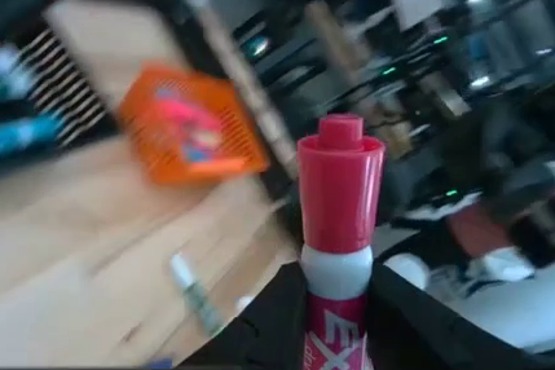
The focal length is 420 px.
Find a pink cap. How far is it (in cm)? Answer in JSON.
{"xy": [340, 155], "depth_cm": 8.1}
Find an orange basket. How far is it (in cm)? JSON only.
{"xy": [199, 89], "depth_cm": 46.5}
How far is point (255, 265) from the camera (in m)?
0.49
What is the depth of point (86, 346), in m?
0.28
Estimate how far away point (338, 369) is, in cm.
9.7
